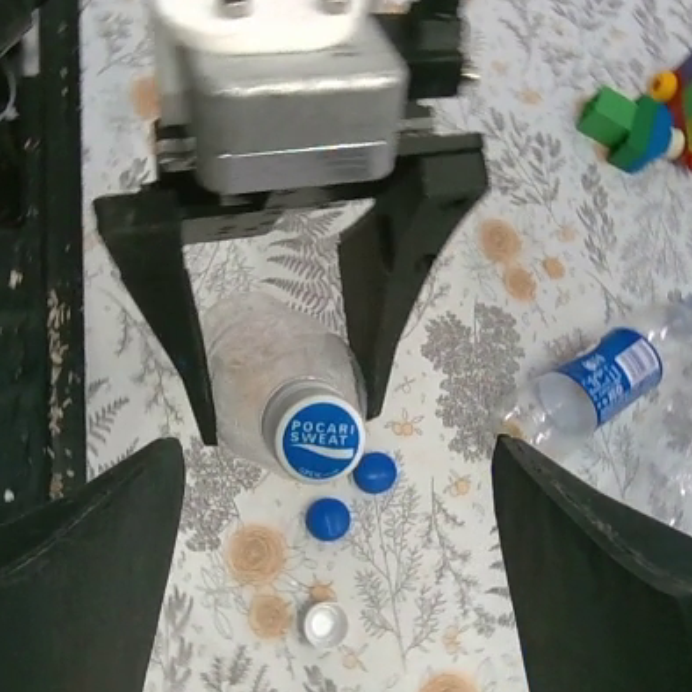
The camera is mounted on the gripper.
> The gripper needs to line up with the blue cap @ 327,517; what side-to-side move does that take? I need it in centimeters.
left by 1.1cm
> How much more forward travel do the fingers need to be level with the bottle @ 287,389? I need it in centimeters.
6.0cm
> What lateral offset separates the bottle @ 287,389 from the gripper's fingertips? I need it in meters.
left by 0.018m
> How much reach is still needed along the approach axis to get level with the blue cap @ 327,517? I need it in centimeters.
14.6cm
